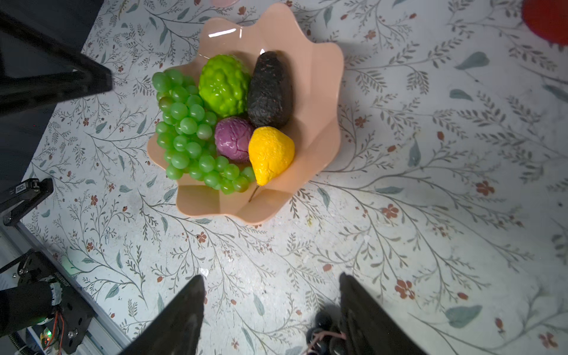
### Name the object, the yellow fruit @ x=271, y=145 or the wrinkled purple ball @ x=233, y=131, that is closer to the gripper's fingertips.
The yellow fruit.

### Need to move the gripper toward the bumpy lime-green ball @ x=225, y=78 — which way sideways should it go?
Left.

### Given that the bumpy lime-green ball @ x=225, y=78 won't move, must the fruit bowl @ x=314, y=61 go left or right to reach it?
Left.

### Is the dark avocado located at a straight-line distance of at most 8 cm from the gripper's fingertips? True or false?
False.

